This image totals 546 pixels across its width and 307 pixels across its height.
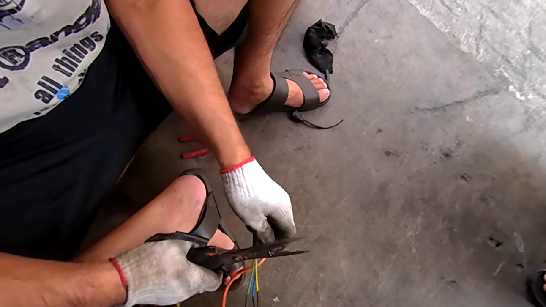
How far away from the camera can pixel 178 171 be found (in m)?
0.616

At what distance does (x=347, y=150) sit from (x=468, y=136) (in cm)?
31.1

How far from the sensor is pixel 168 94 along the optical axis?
33.8cm

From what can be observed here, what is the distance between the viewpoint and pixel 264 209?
33.4 centimetres

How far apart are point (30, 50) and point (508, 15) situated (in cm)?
110.4

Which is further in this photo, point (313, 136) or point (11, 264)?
point (313, 136)

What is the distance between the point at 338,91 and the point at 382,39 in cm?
19.2

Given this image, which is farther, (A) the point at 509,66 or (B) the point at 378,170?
(A) the point at 509,66

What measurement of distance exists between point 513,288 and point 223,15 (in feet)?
2.608

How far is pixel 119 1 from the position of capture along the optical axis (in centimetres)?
28.7

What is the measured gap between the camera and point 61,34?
235 millimetres

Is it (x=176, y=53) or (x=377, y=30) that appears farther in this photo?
(x=377, y=30)

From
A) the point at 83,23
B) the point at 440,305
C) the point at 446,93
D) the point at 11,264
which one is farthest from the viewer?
the point at 446,93

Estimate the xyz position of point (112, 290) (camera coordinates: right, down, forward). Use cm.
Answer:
(-17.9, 15.3, 29.4)

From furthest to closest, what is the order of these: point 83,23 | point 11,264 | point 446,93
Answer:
point 446,93, point 11,264, point 83,23

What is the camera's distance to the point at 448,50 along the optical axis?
69.7 centimetres

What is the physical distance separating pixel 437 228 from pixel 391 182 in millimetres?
143

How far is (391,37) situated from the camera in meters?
0.705

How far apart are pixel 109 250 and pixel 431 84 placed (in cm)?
78.0

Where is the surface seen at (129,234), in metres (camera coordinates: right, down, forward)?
(-0.231, 0.131, 0.424)

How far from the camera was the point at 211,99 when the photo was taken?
0.330m

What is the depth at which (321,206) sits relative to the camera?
609mm

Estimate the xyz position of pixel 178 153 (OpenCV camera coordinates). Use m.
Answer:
(-0.225, -0.001, 0.631)
